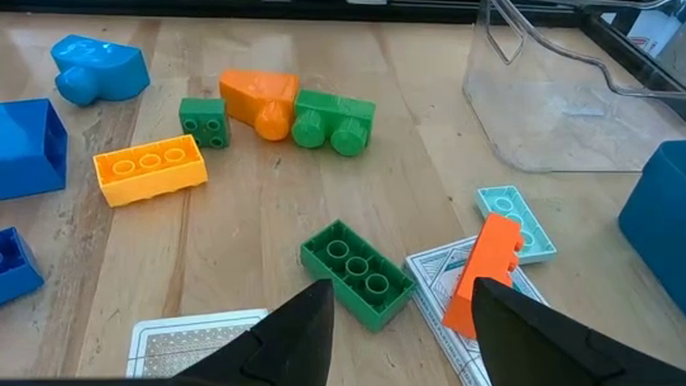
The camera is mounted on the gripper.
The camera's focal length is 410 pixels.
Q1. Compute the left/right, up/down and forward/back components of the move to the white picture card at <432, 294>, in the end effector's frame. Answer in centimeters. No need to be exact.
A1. right by 3 centimeters, down by 6 centimeters, forward by 11 centimeters

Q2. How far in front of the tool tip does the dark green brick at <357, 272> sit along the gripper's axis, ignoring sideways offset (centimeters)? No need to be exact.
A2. around 12 centimeters

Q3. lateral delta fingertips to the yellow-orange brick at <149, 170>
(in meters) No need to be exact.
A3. left by 0.15 meters

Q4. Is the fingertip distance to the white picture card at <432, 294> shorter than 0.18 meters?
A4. yes

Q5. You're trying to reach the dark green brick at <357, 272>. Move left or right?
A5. left

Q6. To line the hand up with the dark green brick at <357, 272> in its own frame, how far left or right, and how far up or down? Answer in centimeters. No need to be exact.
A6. left by 1 centimeter, down by 6 centimeters

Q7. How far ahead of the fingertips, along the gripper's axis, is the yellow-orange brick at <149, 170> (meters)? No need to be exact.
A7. around 0.17 meters

